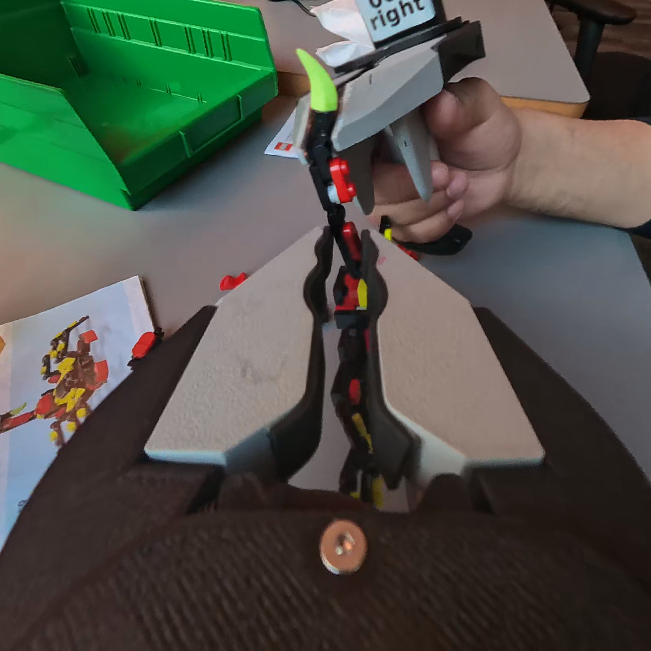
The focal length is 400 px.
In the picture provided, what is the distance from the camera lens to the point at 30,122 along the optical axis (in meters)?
0.280

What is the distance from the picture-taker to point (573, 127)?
0.259 m

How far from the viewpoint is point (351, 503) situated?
0.589 feet

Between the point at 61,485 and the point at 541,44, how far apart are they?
0.672m

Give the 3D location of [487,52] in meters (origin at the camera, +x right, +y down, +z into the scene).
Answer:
(0.214, -0.359, 0.464)

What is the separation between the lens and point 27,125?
28.6 cm

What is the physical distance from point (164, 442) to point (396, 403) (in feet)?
0.130

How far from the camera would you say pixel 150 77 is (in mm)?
445

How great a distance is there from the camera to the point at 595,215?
0.938 ft

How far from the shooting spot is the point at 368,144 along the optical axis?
185mm

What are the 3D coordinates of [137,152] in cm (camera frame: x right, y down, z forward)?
(-13.4, -12.5, 27.9)

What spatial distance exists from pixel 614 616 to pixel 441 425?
0.099 feet

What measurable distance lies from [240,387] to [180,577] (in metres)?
0.031

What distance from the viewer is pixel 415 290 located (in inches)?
3.87

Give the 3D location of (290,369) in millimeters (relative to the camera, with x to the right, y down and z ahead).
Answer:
(-6, 8, 82)

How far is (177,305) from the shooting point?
264 mm
